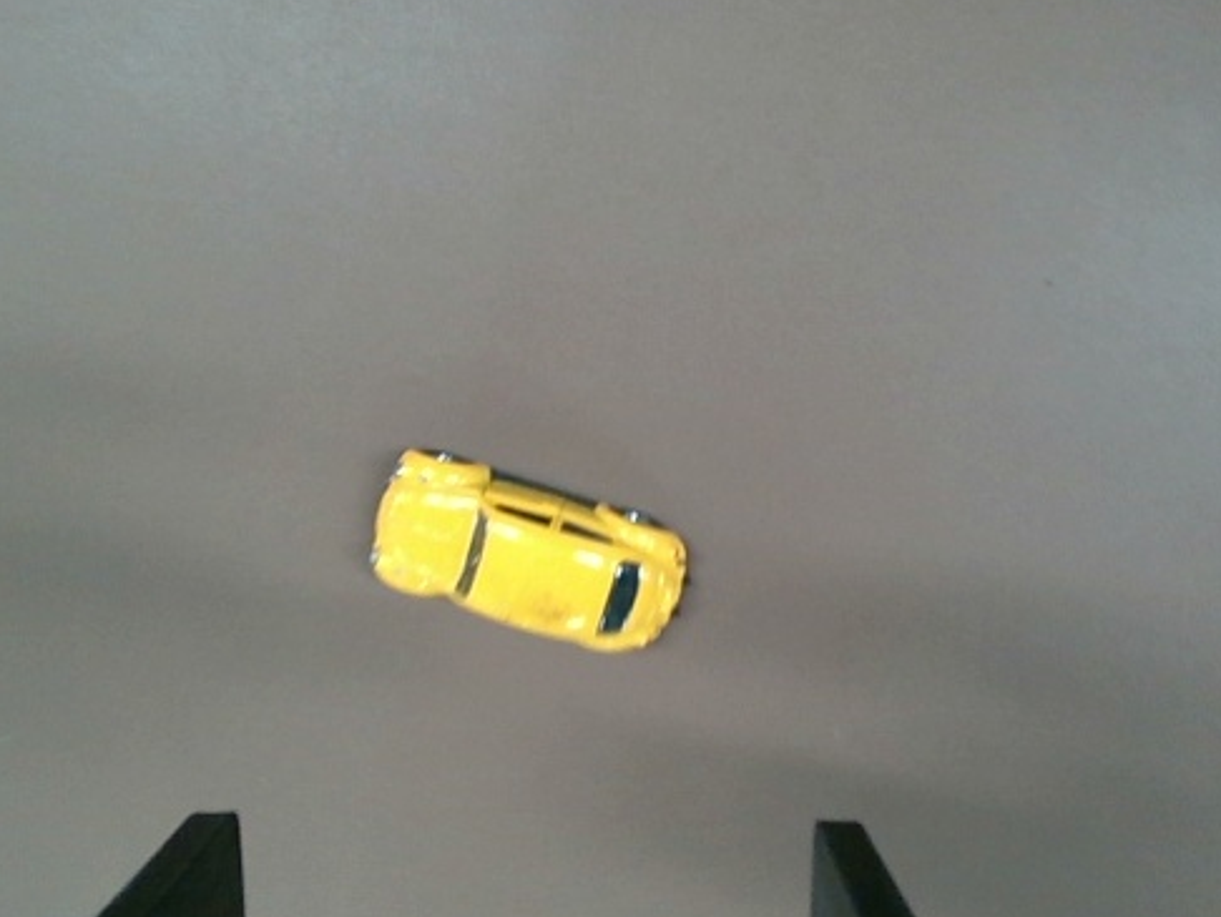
Along its longest axis, how long is the yellow beetle car at <538, 558>, in cm? Format: JSON -> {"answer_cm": 10.6}
Would you say the yellow beetle car at <538, 558> is wider than 3 centimetres? Format: JSON -> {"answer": true}
